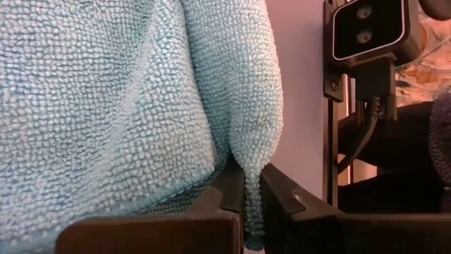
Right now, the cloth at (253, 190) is 21 mm from the gripper tips.
